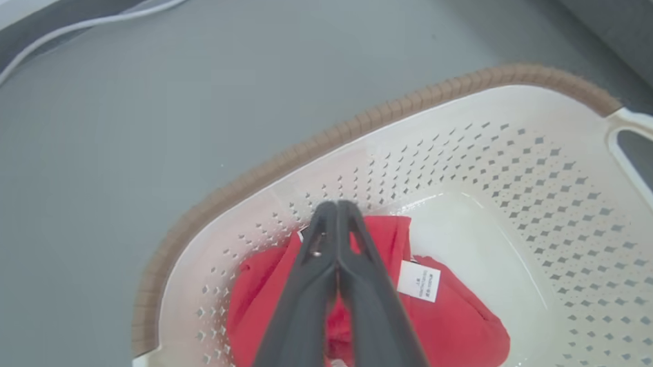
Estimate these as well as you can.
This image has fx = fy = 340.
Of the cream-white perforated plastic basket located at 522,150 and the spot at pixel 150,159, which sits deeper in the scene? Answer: the spot at pixel 150,159
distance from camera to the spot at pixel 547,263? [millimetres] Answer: approx. 275 millimetres
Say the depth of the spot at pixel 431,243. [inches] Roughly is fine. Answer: approx. 12 inches
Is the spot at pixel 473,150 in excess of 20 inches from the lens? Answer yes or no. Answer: no
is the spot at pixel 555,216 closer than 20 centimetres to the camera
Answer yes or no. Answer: no
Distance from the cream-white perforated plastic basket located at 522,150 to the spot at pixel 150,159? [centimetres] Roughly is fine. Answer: approx. 35 centimetres
